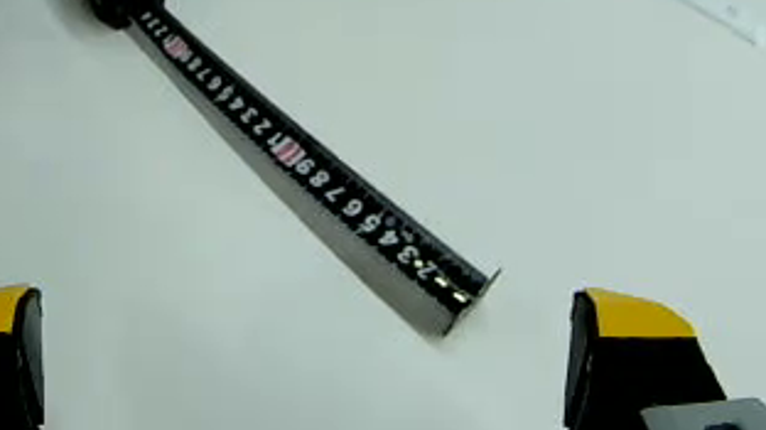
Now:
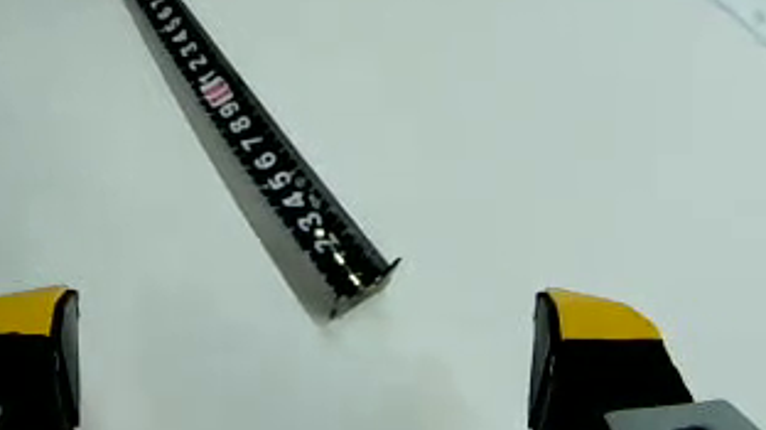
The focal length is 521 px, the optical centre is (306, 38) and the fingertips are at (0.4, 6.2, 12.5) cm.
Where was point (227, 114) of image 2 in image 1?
[304, 170]
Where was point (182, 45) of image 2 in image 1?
[241, 111]
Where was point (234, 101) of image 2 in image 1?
[308, 158]
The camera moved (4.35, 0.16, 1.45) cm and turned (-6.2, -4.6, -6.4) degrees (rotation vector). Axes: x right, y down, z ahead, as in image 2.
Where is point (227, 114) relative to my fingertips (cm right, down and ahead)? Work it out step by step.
Same point in image 1: (304, 170)
Lens distortion: small
Corrected for the turn = (304, 170) rotated by (6.2, 4.6, 6.4) degrees = (334, 113)
Parallax in x = 334 - 227 = 107 px
Pixels from centre = 334 - 306 = 28 px
Depth = (focal length * move right - pixels from centre * move ahead) / parallax = (521 * 4.35 - 28 * 1.45) / 107 = (2266.35 - 40.6) / 107 = 2225.75 / 107 = 20.8 cm
Right of the camera = (x - centre x) * depth / focal length = (227 - 306) * 20.8 / 521 = -3.2 cm
Down from the camera = (y - centre y) * depth / focal length = (114 - 38) * 20.8 / 521 = 3.0 cm
From the fingertips = (right, down, depth) - fingertips = (-3.2, 3.0, 20.8) - (0.4, 6.2, 12.5) = (-3.6, -3.2, 8.3) cm
Would closing now pinch that exact spot? no
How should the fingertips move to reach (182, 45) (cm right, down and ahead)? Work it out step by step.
Same point in image 1: (241, 111)
Lens distortion: small
Corrected for the turn = (241, 111) rotated by (6.2, 4.6, 6.4) degrees = (279, 49)
Parallax in x = 279 - 182 = 97 px
Pixels from centre = 279 - 306 = -27 px
Depth = (focal length * move right - pixels from centre * move ahead) / parallax = (521 * 4.35 - (-27) * 1.45) / 97 = (2266.35 - (-39.15)) / 97 = 2305.5 / 97 = 23.8 cm
Right of the camera = (x - centre x) * depth / focal length = (182 - 306) * 23.8 / 521 = -5.7 cm
Down from the camera = (y - centre y) * depth / focal length = (45 - 38) * 23.8 / 521 = 0.3 cm
From the fingertips = (right, down, depth) - fingertips = (-5.7, 0.3, 23.8) - (0.4, 6.2, 12.5) = (-6.1, -5.9, 11.3) cm
Would closing now pinch that exact spot? no
